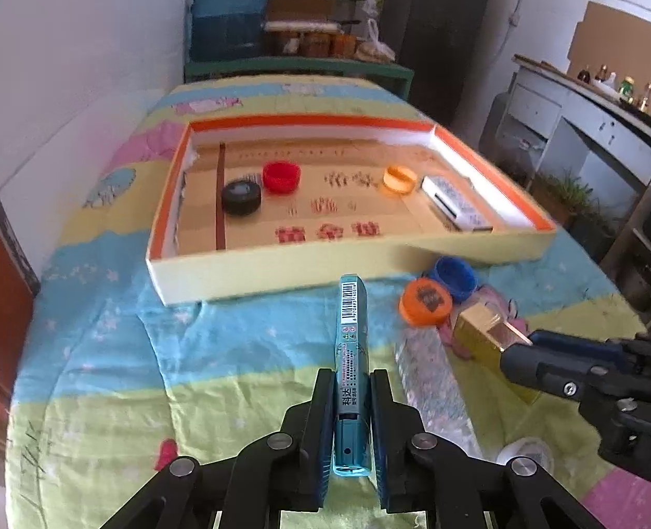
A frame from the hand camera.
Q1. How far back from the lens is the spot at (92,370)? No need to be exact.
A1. 13 cm

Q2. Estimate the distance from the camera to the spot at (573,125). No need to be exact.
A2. 94 cm

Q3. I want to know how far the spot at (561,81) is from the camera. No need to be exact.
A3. 89 cm

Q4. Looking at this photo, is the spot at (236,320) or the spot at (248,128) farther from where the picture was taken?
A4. the spot at (248,128)

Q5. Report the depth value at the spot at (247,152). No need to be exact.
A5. 31 cm

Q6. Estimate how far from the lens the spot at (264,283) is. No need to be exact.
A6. 17 cm

